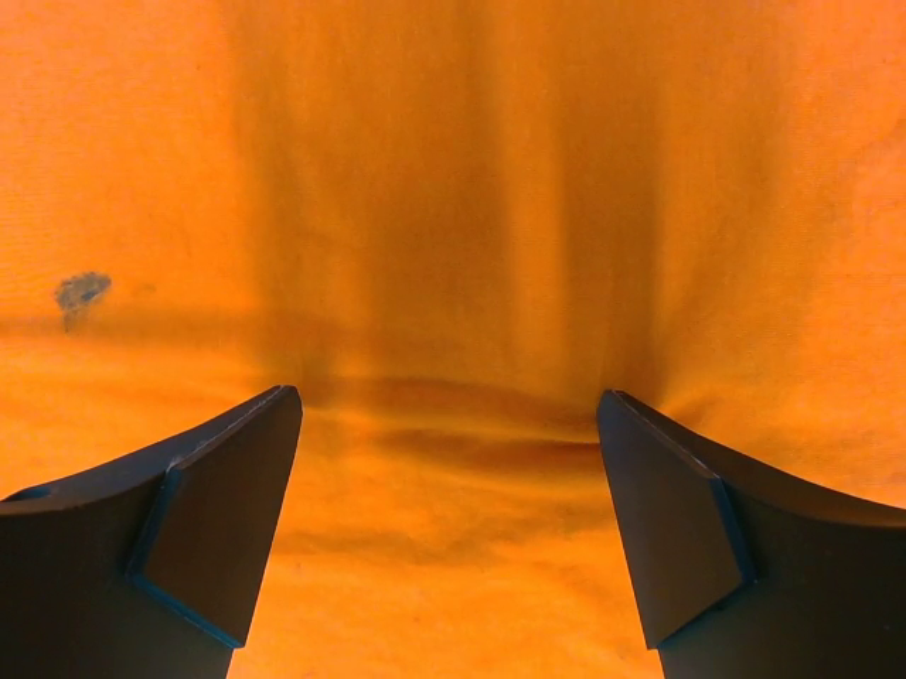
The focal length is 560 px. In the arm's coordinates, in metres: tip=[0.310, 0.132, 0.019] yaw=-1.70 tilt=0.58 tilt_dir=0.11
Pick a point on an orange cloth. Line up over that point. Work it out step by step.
Orange cloth: pixel (450, 218)
Where the gripper would land: (449, 394)
Offset right in the image ≈ 0.001 m
Offset up in the image ≈ 0.049 m
Image right, in the arm's axes = (cos(yaw), sin(yaw)) = (cos(-1.70), sin(-1.70)) = (-0.129, -0.992)
Image up, in the arm's axes = (-sin(yaw), cos(yaw)) = (0.992, -0.129)
Move = offset right * image right + offset up * image up = 0.001 * (-0.129, -0.992) + 0.049 * (0.992, -0.129) = (0.048, -0.007) m
Goal = tip + move = (0.310, 0.132) + (0.048, -0.007) = (0.358, 0.125) m
Length of the move = sqrt(0.048^2 + (-0.007)^2) = 0.049 m
Already lined up (within 0.02 m)? 0.049 >= 0.02, so no
